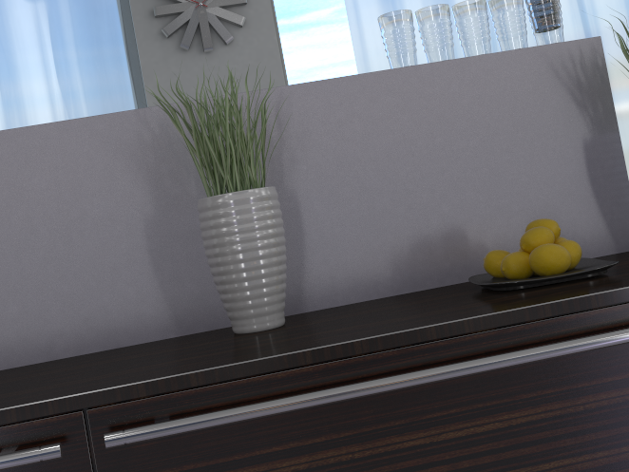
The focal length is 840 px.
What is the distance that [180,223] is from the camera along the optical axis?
161 cm

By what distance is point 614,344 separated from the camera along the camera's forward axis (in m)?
1.20

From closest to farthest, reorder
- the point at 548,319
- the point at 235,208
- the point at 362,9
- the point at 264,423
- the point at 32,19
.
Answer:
1. the point at 264,423
2. the point at 548,319
3. the point at 235,208
4. the point at 32,19
5. the point at 362,9

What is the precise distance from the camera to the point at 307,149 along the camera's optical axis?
1.66m

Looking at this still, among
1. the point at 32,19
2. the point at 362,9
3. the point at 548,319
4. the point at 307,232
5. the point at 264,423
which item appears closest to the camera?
the point at 264,423

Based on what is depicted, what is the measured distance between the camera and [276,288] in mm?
1472

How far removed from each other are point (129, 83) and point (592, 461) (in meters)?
3.71

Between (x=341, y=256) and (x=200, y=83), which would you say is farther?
(x=200, y=83)

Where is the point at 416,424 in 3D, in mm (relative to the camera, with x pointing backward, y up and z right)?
(-1202, -262, 141)

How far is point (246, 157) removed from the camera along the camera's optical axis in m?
1.46

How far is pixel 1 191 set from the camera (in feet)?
5.10

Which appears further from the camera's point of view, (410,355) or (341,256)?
(341,256)

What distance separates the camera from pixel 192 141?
1620mm

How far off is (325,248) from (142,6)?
318cm

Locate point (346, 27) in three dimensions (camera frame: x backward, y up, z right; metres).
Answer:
(-4.91, 1.22, 0.19)

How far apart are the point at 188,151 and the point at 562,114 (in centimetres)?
78

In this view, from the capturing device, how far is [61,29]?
14.6 ft

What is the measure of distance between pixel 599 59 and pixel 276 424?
1.08 meters

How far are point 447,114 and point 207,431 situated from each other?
0.86 metres

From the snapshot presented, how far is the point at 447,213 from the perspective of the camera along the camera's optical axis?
5.61ft

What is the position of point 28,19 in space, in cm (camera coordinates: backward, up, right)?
(-438, 116, -154)

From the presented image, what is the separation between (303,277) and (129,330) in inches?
13.8

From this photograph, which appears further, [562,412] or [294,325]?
[294,325]
